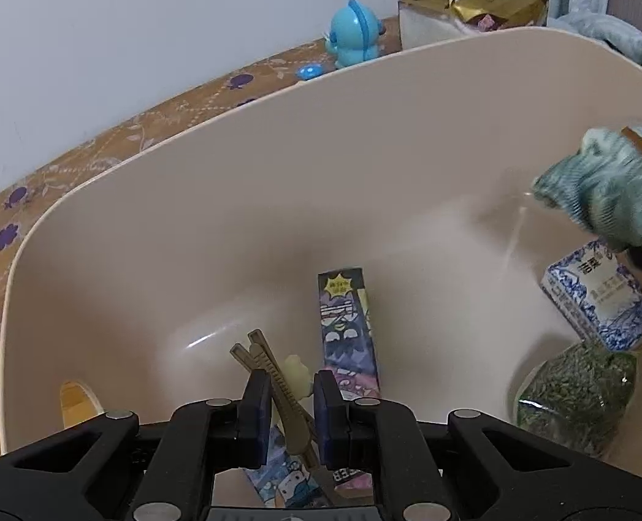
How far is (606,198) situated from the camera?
137mm

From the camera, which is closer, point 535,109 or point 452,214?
point 535,109

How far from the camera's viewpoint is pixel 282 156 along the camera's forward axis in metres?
0.200

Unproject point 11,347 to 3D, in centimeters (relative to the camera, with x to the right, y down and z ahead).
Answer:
(-10.2, 2.8, 12.5)

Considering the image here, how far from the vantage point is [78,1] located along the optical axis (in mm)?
314

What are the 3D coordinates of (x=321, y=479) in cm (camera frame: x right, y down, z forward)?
(0.1, 8.9, 17.2)

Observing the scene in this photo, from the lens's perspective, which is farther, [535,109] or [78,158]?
[78,158]

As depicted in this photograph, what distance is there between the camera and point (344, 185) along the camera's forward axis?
0.747 ft

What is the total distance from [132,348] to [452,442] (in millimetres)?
179

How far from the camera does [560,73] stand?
8.44 inches

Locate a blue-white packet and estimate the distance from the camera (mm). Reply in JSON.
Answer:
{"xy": [600, 300], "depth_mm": 209}

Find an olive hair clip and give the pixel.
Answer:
(278, 385)

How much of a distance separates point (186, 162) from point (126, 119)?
0.965 feet

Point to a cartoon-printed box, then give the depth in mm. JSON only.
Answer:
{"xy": [348, 336], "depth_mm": 214}

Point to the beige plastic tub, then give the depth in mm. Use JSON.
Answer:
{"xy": [195, 190], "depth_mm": 192}

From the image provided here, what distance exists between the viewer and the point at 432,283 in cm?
25.5

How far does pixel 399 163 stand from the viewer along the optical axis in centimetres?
23.3

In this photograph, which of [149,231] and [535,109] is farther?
[535,109]

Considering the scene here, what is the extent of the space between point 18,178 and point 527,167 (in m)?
0.459

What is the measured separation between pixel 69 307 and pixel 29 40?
301mm

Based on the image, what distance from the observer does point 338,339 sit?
21.4cm
